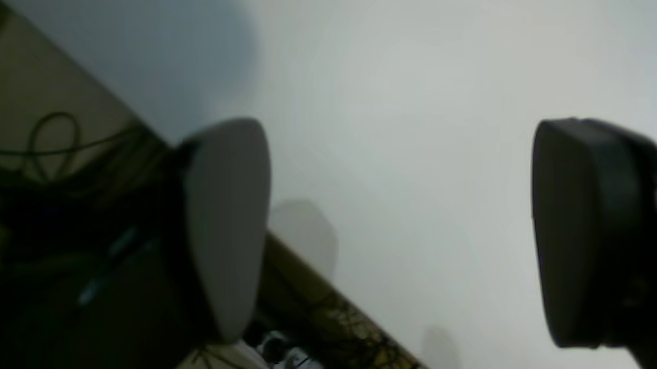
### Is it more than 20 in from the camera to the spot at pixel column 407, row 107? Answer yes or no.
No

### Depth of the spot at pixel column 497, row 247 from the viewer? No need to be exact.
About 8 in

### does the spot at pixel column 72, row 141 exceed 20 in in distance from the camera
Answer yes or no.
Yes

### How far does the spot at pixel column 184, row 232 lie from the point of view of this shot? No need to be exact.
About 3 in

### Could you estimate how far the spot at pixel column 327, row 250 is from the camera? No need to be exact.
About 8 in

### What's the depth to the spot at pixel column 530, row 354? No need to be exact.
About 8 in

